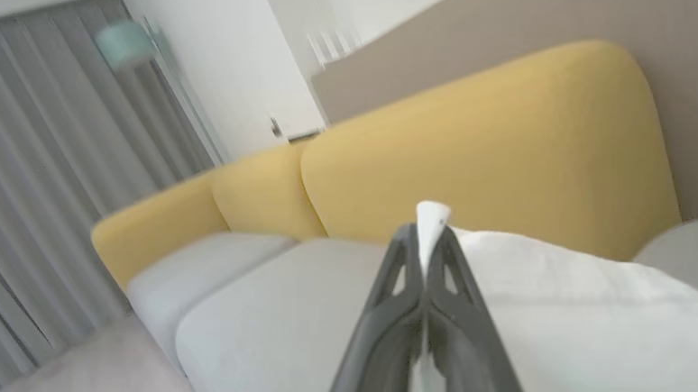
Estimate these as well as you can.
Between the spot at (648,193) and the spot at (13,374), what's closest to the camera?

the spot at (648,193)

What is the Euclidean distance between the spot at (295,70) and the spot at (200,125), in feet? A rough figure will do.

roughly 6 ft

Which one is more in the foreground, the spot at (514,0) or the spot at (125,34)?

the spot at (514,0)

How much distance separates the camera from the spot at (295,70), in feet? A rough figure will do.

roughly 6 ft

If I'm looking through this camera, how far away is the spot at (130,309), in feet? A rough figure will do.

roughly 11 ft

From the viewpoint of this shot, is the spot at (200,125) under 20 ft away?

yes

